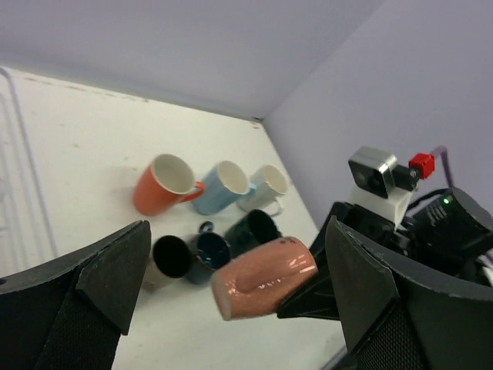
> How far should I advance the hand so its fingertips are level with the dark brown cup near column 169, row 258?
approximately 15.1cm
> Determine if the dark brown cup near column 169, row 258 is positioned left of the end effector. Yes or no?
yes
